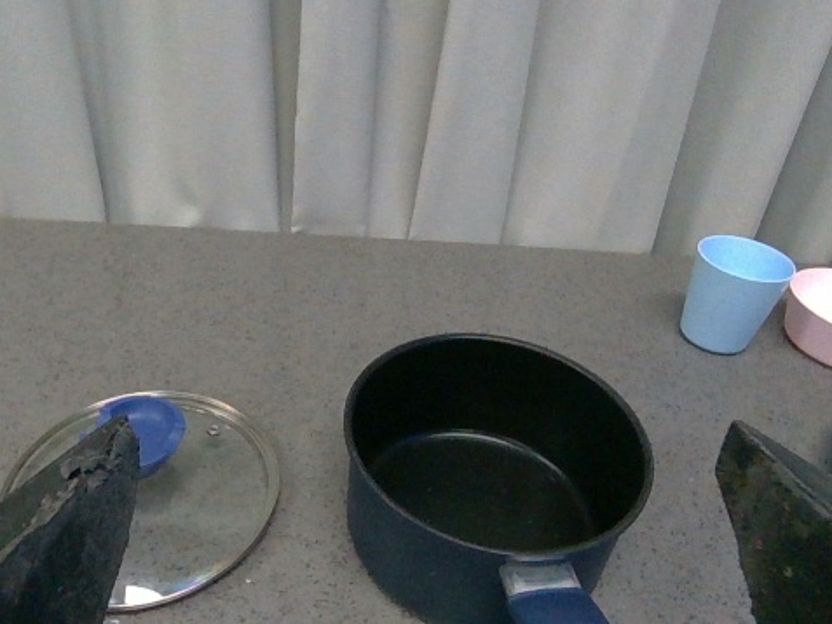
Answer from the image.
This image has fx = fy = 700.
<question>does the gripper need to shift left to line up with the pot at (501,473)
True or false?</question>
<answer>false</answer>
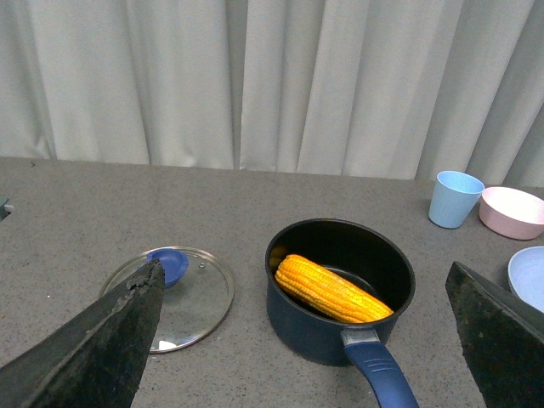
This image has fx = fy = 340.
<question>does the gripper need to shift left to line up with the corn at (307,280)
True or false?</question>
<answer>false</answer>
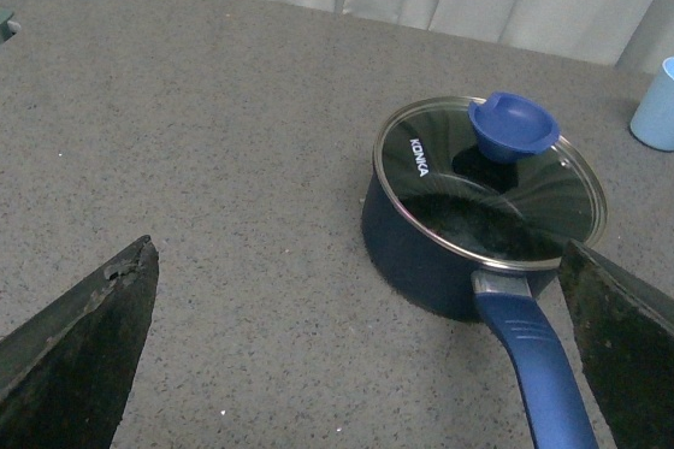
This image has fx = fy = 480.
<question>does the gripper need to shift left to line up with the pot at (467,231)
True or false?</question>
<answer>false</answer>
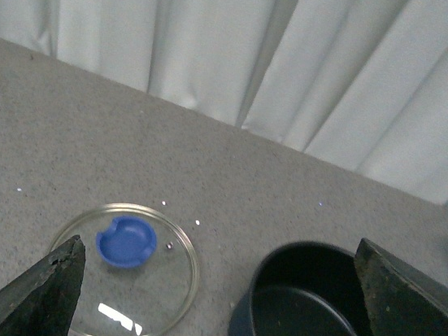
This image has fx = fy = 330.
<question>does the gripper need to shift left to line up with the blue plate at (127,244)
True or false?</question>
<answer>true</answer>
